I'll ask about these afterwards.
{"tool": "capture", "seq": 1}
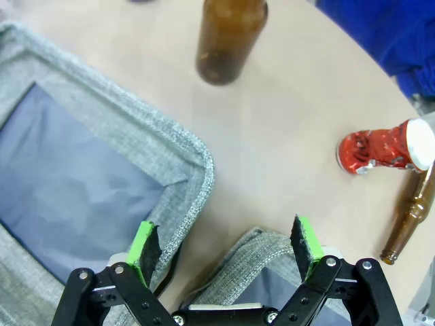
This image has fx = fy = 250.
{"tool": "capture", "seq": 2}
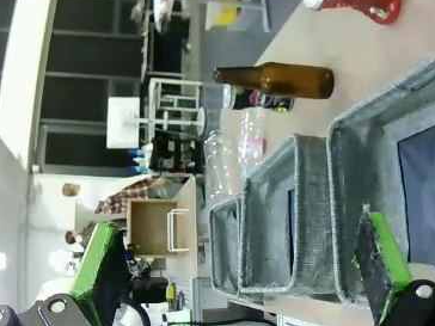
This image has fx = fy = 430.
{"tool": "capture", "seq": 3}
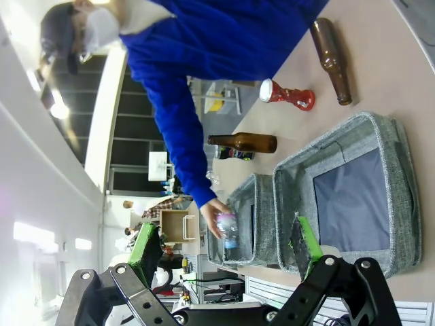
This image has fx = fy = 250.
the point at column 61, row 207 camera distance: 285.4 centimetres
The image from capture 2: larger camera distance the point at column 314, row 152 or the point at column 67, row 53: The point at column 67, row 53
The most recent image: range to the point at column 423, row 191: 25.4 centimetres
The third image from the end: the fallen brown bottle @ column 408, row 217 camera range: 26.4 centimetres
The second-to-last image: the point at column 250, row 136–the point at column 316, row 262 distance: 58.4 centimetres
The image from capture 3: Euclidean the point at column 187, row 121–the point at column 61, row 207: 301.8 centimetres
